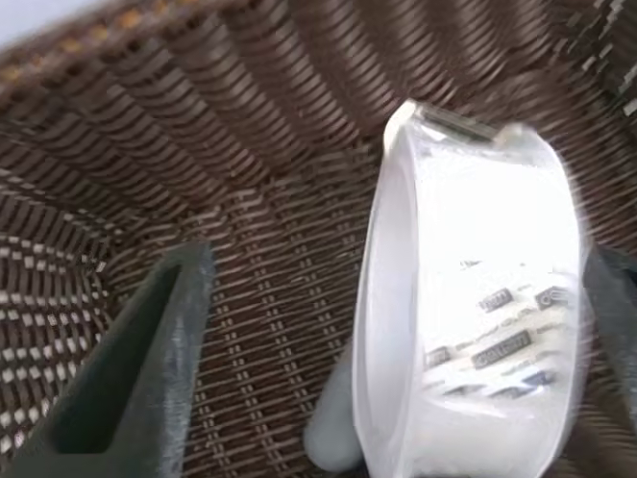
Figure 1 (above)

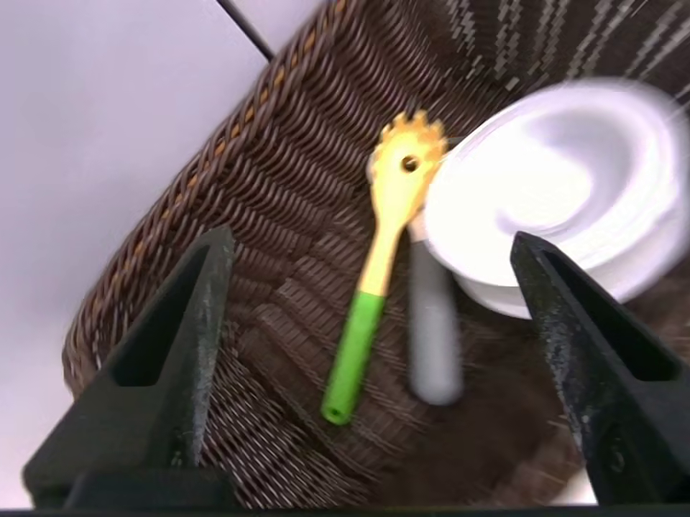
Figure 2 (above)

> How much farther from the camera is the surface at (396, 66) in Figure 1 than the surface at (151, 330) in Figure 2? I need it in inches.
5.9 inches
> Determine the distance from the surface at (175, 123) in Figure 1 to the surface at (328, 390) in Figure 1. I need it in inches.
4.3 inches
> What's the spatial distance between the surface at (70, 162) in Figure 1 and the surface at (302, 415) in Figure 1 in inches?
5.1 inches
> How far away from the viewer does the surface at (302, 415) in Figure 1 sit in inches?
9.8 inches
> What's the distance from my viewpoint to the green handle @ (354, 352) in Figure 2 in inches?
10.1 inches
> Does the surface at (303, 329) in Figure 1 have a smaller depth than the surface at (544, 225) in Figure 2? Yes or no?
no
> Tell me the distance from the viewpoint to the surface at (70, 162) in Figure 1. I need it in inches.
9.0 inches
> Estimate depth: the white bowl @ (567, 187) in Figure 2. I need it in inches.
8.0 inches
